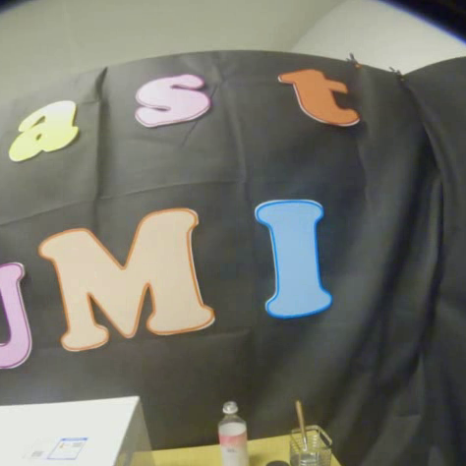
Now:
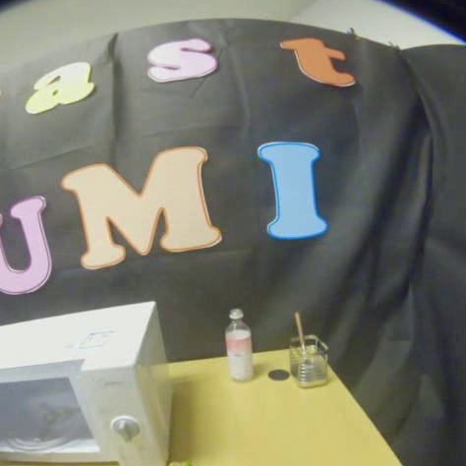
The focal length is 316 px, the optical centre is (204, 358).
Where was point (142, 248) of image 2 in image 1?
[126, 329]
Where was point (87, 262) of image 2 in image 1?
[67, 342]
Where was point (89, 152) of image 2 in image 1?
[71, 213]
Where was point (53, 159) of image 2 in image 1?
[33, 219]
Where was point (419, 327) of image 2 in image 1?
[428, 399]
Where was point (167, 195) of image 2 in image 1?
[154, 267]
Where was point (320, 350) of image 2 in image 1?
[324, 442]
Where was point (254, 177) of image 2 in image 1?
[250, 243]
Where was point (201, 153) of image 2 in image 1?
[190, 216]
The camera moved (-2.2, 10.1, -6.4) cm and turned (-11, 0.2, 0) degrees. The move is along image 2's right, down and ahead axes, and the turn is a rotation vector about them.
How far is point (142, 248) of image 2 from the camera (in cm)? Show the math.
Match in image 1: (126, 329)
Lens distortion: too large to triangulate
Depth by eye ~ 72.9 cm
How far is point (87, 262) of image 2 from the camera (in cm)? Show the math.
Match in image 1: (67, 342)
Lens distortion: too large to triangulate
Depth by eye ~ 74.4 cm
